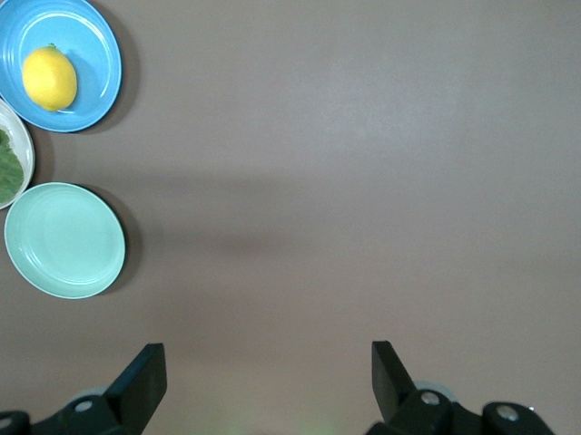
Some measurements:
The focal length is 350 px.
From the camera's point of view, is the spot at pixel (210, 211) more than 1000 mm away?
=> Nope.
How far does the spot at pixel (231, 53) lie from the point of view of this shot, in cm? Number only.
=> 52.0
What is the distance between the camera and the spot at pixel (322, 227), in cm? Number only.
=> 57.2
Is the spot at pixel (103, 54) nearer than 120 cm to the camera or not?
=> Yep.
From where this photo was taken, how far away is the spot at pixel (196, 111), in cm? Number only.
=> 54.0
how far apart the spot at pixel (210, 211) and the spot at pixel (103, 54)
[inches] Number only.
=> 11.1
